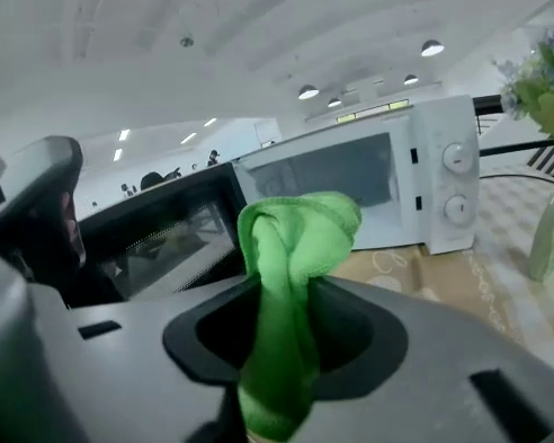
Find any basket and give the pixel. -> This photo doesn't show any basket.
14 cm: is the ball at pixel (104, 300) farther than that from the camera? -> This image doesn't seem to have a ball in it.
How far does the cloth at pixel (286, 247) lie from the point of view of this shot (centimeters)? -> 10.8 cm
